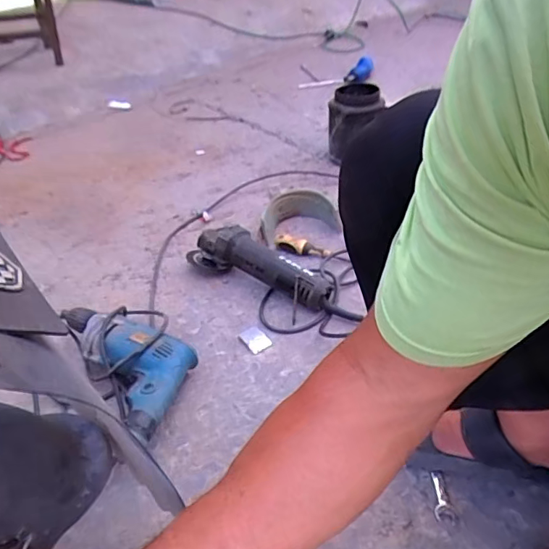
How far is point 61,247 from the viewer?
3.454ft

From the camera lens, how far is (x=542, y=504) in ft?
1.793

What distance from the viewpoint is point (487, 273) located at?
24.7cm

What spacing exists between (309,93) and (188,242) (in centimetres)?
105.5

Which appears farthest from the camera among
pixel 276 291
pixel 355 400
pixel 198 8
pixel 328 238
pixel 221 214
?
pixel 198 8

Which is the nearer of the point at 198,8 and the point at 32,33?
the point at 32,33

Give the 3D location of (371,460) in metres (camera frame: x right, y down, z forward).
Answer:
(0.065, 0.125, 0.324)

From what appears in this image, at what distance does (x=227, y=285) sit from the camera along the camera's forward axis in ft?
2.915

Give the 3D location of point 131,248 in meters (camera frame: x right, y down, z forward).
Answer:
(-0.306, -0.055, 1.031)

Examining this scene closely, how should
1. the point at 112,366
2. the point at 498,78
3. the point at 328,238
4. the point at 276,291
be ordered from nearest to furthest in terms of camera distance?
1. the point at 498,78
2. the point at 112,366
3. the point at 276,291
4. the point at 328,238

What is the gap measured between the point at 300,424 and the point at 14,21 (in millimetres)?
2032

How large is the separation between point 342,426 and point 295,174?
0.982 meters

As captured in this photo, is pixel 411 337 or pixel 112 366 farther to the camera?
pixel 112 366

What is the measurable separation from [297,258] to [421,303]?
0.653 meters

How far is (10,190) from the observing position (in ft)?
4.144

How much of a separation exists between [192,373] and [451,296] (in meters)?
0.535

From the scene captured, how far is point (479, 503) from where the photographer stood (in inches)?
21.88

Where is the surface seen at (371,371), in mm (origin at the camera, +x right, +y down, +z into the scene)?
(65, 65, 323)

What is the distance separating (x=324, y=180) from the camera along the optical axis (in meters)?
1.208

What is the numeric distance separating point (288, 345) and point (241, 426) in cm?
16.1

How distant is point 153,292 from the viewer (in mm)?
904

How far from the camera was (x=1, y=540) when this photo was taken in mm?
335

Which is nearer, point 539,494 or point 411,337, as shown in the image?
point 411,337
